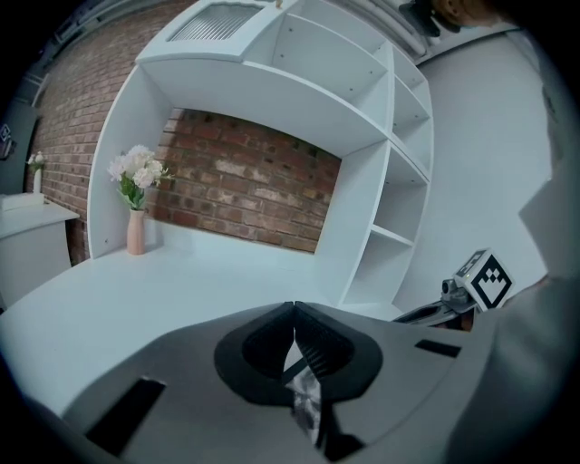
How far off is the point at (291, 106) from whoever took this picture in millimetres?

289 mm

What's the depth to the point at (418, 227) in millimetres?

404 mm

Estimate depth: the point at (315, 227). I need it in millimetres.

630 mm

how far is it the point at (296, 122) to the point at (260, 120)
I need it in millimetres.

128 mm

